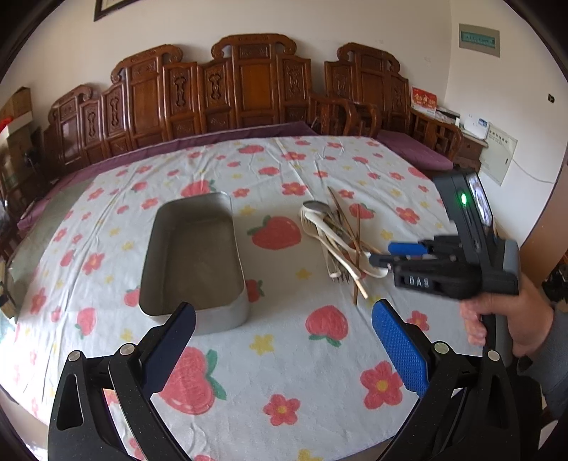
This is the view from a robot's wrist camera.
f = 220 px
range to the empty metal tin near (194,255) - 307 mm
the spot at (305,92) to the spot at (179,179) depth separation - 647 mm
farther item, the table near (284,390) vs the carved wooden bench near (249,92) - the carved wooden bench
